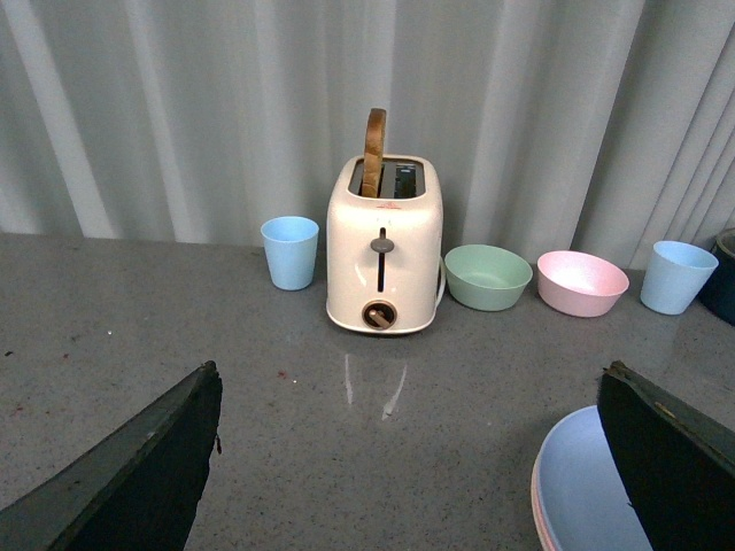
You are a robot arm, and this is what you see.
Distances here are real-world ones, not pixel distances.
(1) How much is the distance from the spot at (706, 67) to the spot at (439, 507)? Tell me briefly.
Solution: Approximately 23.0 inches.
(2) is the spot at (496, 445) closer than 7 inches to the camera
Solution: no
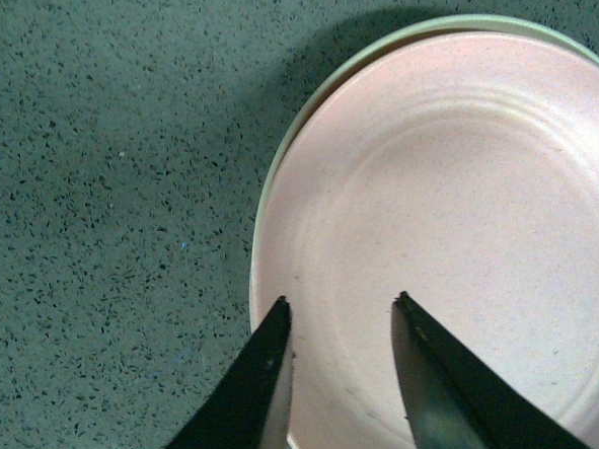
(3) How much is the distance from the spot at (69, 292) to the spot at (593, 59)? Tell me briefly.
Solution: Approximately 11.3 inches.
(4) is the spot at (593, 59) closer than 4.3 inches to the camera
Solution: no
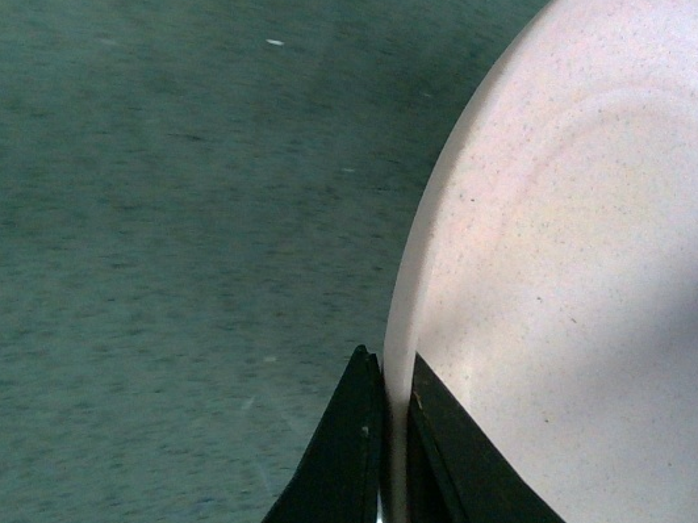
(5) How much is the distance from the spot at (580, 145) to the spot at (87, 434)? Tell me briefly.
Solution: Approximately 9.0 inches.
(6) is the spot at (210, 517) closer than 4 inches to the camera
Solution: no
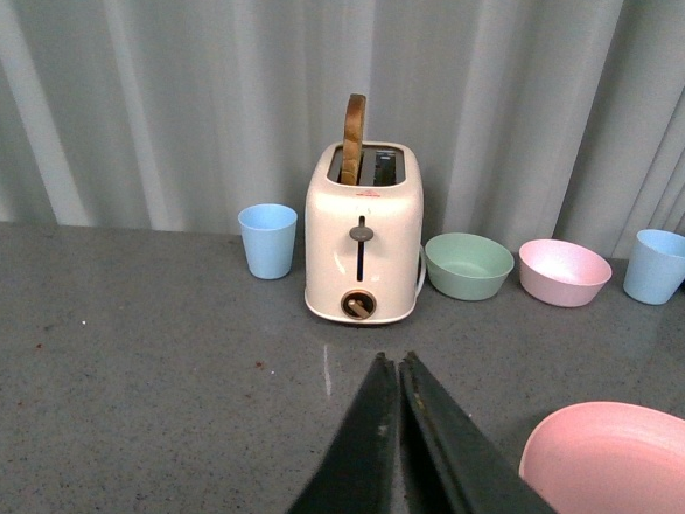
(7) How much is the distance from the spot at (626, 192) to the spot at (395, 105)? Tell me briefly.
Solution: Approximately 13.8 inches.
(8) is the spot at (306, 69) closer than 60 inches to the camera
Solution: yes
